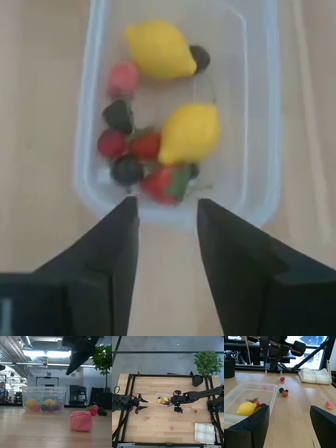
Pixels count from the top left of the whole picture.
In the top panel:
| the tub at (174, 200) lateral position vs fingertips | Right by 17 millimeters. |
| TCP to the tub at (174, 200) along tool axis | 121 millimeters. |
